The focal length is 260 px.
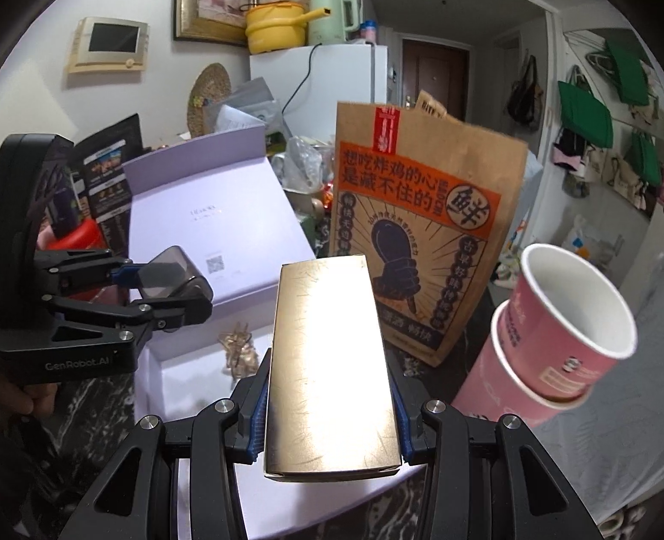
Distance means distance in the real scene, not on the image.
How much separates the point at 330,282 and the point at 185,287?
9.0cm

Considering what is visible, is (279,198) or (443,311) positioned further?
(279,198)

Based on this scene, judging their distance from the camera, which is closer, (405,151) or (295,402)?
(295,402)

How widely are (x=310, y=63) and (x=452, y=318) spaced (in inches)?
37.22

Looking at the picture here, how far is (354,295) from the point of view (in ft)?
0.376

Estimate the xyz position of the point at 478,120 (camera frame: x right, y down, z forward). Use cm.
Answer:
(178.9, -187.1, 249.3)

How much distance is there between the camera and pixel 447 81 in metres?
2.651

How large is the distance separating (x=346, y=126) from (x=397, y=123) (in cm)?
4.6

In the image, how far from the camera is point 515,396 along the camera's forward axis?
0.104m

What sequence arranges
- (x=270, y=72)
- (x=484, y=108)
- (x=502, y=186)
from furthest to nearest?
(x=484, y=108), (x=270, y=72), (x=502, y=186)

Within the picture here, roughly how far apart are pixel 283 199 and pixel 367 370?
0.292m

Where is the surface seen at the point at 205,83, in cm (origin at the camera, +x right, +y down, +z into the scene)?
(-30.9, -46.9, 47.6)

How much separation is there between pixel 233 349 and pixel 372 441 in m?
0.204

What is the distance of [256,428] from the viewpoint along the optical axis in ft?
0.227

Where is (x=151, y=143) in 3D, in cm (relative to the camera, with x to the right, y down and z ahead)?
(-49.2, -35.5, 53.5)

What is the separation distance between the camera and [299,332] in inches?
4.09

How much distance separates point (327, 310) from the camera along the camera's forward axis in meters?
0.110

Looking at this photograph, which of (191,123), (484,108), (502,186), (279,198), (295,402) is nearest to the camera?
(295,402)

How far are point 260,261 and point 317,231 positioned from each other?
0.200 m

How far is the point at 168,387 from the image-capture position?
22.7cm

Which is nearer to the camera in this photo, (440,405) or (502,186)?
(440,405)

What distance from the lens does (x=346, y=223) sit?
0.823 ft

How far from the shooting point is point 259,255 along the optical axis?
29.0cm
